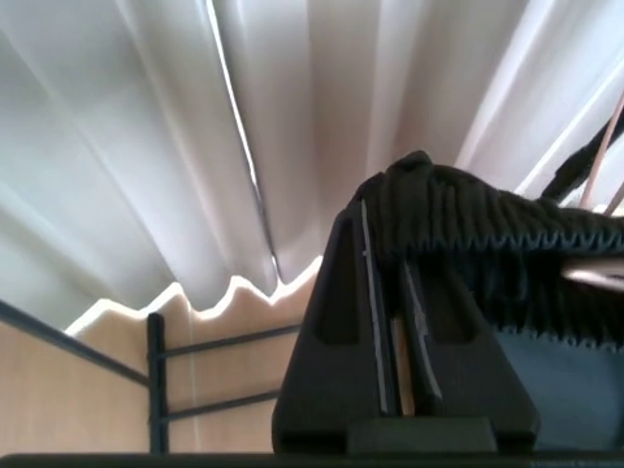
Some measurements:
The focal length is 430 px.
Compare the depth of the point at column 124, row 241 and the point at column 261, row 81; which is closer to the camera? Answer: the point at column 261, row 81
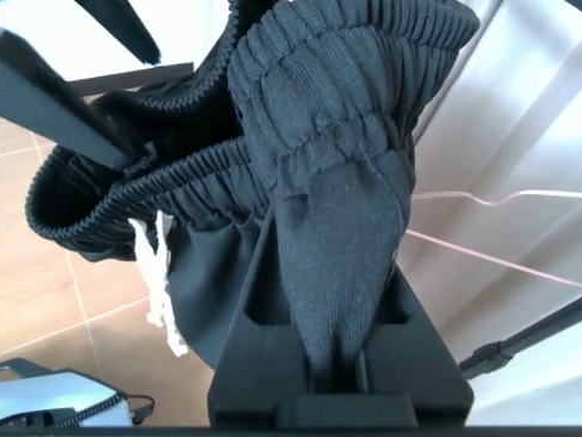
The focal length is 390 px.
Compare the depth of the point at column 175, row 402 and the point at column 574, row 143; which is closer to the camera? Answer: the point at column 574, row 143
